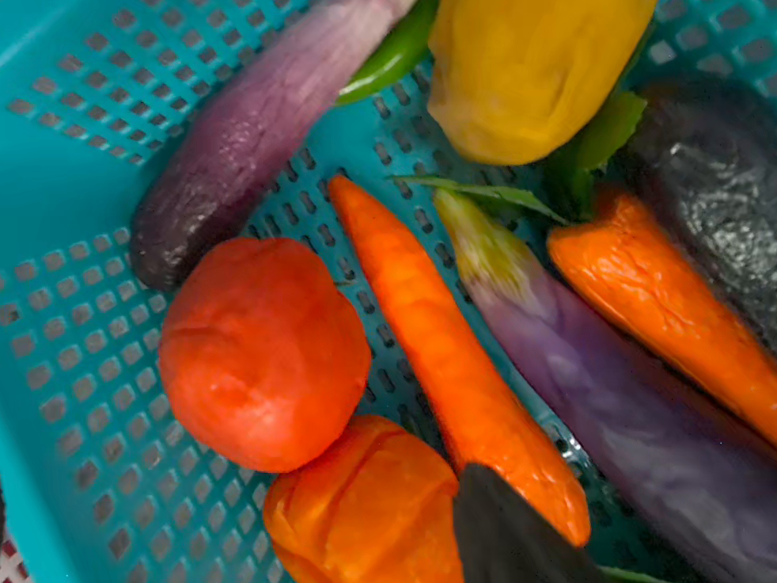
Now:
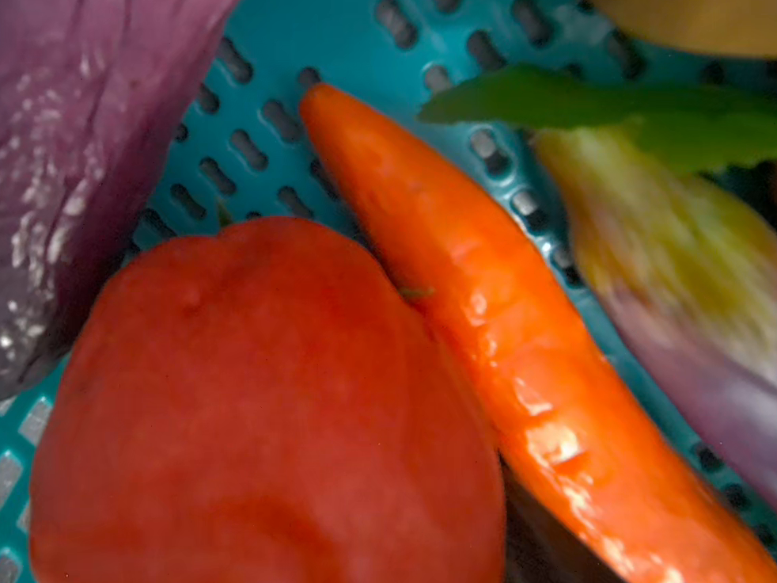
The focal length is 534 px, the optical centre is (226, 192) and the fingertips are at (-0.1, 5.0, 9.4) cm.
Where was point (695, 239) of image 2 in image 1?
[493, 244]
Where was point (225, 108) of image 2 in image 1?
[299, 180]
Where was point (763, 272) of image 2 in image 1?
[519, 260]
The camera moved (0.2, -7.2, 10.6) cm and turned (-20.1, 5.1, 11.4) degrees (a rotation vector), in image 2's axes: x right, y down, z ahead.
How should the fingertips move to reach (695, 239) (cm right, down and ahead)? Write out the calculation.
Same point in image 1: (493, 244)
Lens distortion: small
Corrected for the turn = (493, 244) rotated by (20.1, -5.1, -11.4) degrees = (432, 6)
Shift in x = 432 - 695 = -263 px
Pixels from centre = 432 - 226 = 206 px
Depth = (focal length * move right - pixels from centre * move ahead) / shift = (534 * 0.2 - 206 * 10.6) / (-263) = (106.8 - 2183.6) / (-263) = -2076.8 / (-263) = 7.9 cm
Right of the camera = (x - centre x) * depth / focal length = (695 - 226) * 7.9 / 534 = 6.9 cm
Down from the camera = (y - centre y) * depth / focal length = (239 - 192) * 7.9 / 534 = 0.7 cm
From the fingertips = (right, down, depth) - fingertips = (6.9, 0.7, 7.9) - (-0.1, 5.0, 9.4) = (7.0, -4.3, -1.5) cm
Is that point where the fingertips would close? no
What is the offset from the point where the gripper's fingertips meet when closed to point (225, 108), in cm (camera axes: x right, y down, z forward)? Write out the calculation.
Same point in image 1: (299, 180)
Lens distortion: small
Corrected for the turn = (299, 180) rotated by (20.1, -5.1, -11.4) degrees = (231, -26)
Shift in y = -26 - 108 = -134 px
Pixels from centre = -26 - 192 = -218 px
Depth = (focal length * move down - pixels from centre * move ahead) / shift = (534 * (-7.2) - (-218) * 10.6) / (-134) = (-3844.8 - (-2310.8)) / (-134) = -1534 / (-134) = 11.4 cm
Right of the camera = (x - centre x) * depth / focal length = (225 - 226) * 11.4 / 534 = 0.0 cm
Down from the camera = (y - centre y) * depth / focal length = (108 - 192) * 11.4 / 534 = -1.8 cm
From the fingertips = (right, down, depth) - fingertips = (0.0, -1.8, 11.4) - (-0.1, 5.0, 9.4) = (0.1, -6.8, 2.0) cm
Is that point where the fingertips would close? no
